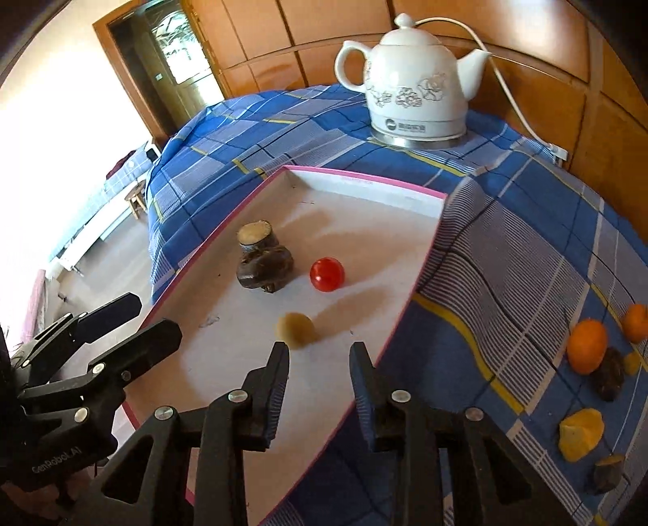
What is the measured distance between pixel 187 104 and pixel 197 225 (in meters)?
4.363

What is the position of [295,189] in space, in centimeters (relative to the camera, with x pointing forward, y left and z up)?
(28.3, 2.8, 11.2)

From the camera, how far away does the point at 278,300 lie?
0.201m

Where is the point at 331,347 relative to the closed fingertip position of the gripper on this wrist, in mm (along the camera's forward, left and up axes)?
(40, -7, -9)

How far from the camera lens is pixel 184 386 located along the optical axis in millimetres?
177

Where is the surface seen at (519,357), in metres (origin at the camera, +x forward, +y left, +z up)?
(0.130, -0.145, -0.054)

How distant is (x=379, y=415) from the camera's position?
2.83 inches

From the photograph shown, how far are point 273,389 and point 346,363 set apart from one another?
0.278 ft

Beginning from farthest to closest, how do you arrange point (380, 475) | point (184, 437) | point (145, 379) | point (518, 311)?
point (145, 379) → point (518, 311) → point (380, 475) → point (184, 437)

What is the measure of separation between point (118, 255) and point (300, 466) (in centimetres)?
205.7

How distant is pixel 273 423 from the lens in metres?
0.075

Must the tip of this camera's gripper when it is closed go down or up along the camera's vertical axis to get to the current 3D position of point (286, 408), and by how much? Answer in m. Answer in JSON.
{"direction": "down", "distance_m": 0.048}

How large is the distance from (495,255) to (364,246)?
117mm

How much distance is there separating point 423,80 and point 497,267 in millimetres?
231

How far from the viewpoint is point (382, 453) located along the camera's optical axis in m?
0.118

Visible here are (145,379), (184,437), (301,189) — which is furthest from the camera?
(301,189)

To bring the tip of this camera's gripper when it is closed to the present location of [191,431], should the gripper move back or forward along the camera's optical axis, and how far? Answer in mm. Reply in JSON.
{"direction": "back", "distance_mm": 66}

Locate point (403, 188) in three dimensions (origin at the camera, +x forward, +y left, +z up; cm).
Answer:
(20.7, -7.7, 8.6)

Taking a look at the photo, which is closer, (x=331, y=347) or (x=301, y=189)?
(x=331, y=347)

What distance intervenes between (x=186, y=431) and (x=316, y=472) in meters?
0.103

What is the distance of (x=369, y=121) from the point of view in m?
0.357

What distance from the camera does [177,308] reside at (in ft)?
0.713

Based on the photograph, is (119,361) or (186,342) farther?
(186,342)

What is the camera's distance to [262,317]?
0.196 m

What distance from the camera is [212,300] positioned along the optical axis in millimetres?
219

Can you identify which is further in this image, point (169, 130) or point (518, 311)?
point (169, 130)

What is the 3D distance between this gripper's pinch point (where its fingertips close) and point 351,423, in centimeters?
5.5
